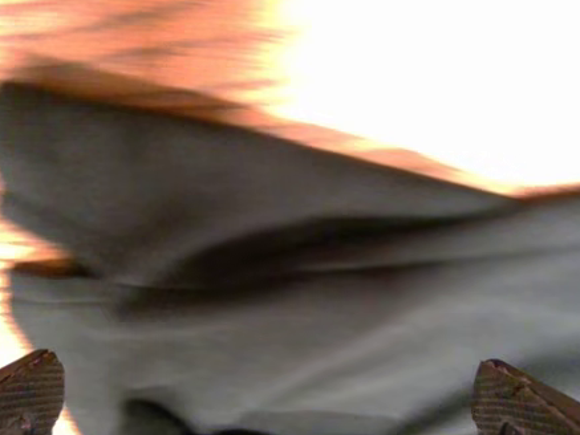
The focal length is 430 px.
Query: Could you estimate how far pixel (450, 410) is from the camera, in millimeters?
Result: About 185 millimeters.
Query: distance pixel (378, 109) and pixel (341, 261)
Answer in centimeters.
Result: About 5.3 centimeters apart.
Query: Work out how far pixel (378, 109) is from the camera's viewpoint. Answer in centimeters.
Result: Estimated at 12.3 centimeters.
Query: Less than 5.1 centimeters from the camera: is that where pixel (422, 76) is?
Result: no
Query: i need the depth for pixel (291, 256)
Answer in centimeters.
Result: The camera is 14.8 centimeters from pixel (291, 256).
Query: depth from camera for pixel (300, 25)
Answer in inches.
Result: Approximately 4.4 inches.
